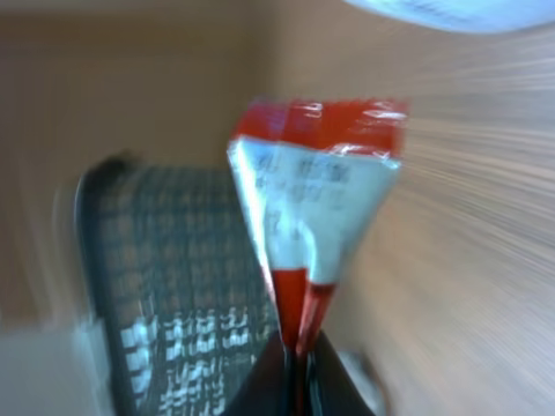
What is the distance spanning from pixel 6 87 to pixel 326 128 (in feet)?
3.210

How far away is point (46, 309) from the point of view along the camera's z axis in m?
0.929

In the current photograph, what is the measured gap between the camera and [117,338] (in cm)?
46.8

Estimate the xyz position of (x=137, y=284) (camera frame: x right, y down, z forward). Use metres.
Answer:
(-0.167, 0.092, 0.459)

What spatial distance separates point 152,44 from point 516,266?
2.885 feet

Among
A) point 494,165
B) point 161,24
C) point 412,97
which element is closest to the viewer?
point 494,165

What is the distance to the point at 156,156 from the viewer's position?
898mm

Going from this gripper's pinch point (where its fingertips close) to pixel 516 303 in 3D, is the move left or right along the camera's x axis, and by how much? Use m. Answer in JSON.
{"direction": "right", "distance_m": 0.087}

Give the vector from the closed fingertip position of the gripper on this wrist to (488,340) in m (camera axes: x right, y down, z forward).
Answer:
(0.086, 0.023, 0.062)

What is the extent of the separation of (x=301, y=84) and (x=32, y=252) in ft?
2.502

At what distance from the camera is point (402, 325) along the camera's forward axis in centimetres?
23.8

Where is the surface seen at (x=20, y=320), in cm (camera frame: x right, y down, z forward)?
(-60.6, 26.7, 91.8)

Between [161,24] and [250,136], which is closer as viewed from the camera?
[250,136]

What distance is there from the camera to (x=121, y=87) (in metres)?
0.853

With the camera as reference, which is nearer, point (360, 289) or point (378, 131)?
point (378, 131)

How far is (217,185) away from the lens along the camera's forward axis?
0.489m

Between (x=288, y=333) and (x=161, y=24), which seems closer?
(x=288, y=333)

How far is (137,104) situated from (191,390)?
0.630 meters

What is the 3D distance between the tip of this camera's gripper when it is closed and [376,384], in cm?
23.3

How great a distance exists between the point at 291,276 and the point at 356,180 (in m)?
0.022

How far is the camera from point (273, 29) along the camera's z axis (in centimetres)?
73.4

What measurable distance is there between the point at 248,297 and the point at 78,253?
0.681 ft

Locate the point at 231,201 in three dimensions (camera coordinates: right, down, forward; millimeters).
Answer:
(-56, -8, 471)

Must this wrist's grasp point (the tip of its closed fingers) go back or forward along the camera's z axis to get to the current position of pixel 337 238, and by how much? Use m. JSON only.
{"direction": "back", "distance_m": 0.025}

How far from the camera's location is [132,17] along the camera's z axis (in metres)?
0.819

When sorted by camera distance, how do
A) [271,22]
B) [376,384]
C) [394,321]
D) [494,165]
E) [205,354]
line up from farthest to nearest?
[271,22] > [205,354] > [376,384] > [394,321] > [494,165]

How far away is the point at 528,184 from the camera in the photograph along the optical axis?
0.129 m
